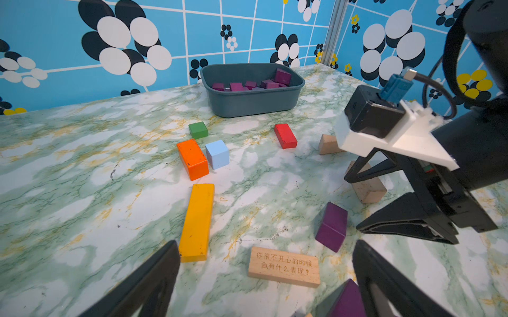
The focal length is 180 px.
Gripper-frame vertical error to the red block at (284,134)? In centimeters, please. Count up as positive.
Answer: -5.2
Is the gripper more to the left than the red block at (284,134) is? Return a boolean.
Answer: true
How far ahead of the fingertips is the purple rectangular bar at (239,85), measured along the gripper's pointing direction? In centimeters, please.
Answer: 38.6
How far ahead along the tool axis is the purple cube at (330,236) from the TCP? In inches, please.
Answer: 3.4
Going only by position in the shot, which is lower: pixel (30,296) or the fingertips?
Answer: pixel (30,296)
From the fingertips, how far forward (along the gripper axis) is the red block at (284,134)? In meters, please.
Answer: 0.274
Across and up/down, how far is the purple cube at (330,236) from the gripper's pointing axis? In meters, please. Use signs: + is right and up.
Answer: 0.084, -0.100
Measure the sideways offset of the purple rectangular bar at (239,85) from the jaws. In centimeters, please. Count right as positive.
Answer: -5.6
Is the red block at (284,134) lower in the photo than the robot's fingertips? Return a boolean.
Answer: false
